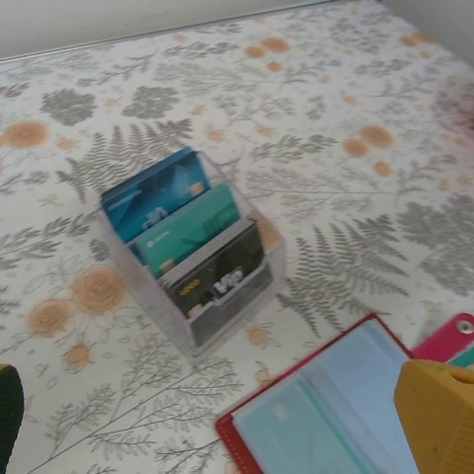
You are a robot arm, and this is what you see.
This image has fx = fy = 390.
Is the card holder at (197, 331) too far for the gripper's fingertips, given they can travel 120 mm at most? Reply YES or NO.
YES.
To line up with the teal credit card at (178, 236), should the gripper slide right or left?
left
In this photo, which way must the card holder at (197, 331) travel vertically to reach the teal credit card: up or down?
up
